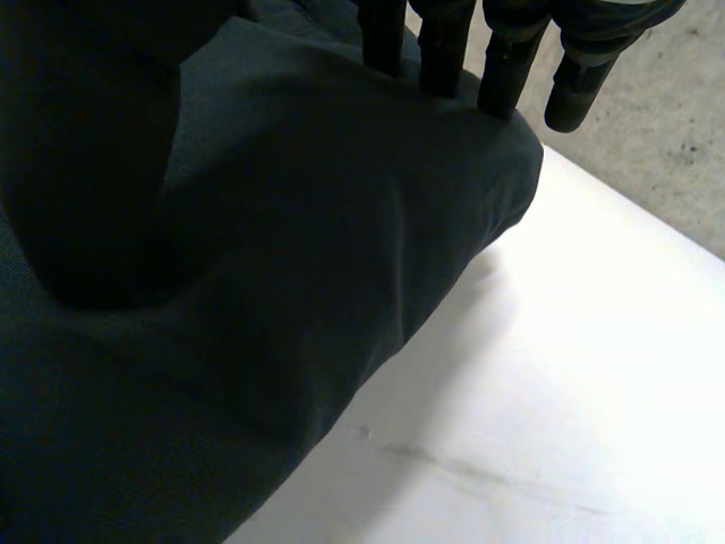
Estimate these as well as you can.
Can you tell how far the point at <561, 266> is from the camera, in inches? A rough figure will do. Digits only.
11
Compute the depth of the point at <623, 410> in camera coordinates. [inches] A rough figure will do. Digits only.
8
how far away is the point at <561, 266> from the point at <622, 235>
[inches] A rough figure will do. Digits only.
6
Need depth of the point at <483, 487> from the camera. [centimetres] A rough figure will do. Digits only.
14
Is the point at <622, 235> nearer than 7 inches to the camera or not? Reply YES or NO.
NO
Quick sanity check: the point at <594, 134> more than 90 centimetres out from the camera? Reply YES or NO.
NO
